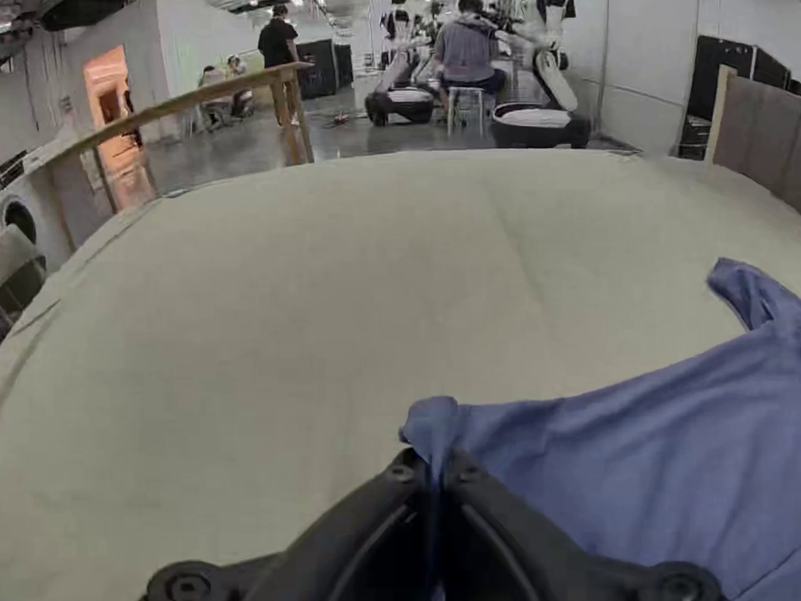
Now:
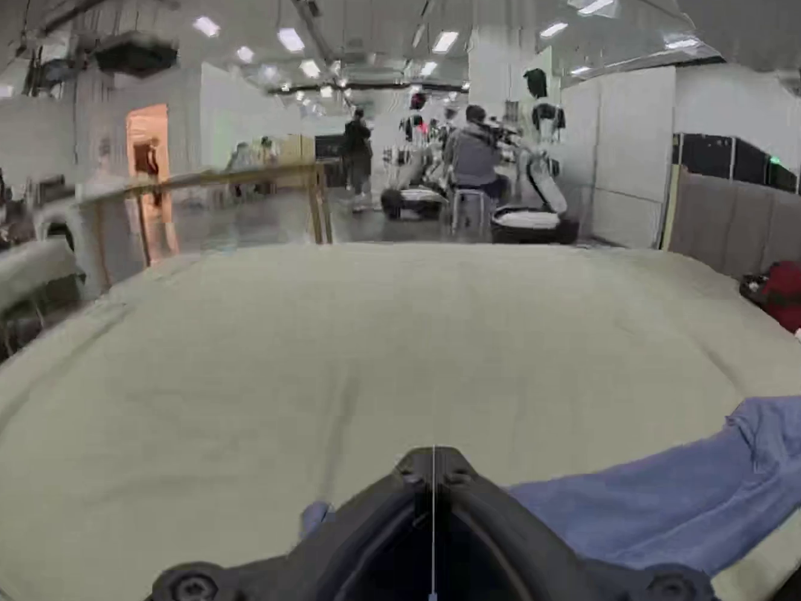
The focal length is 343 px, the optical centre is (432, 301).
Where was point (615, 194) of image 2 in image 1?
[628, 93]
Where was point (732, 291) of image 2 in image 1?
[800, 227]
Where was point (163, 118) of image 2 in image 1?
[122, 61]
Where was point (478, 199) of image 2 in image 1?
[474, 97]
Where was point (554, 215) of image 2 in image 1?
[563, 113]
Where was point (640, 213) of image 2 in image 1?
[658, 114]
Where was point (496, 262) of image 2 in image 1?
[521, 176]
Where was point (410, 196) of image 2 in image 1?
[398, 98]
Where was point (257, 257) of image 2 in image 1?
[203, 200]
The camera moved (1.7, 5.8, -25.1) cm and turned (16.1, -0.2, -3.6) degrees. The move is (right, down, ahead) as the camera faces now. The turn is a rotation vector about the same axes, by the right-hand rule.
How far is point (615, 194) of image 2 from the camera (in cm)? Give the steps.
Match in image 1: (628, 93)
Lens distortion: too large to triangulate
Estimated depth: about 296.4 cm
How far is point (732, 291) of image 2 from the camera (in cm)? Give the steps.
Match in image 1: (800, 227)
Lens distortion: too large to triangulate
Estimated depth: about 79.1 cm
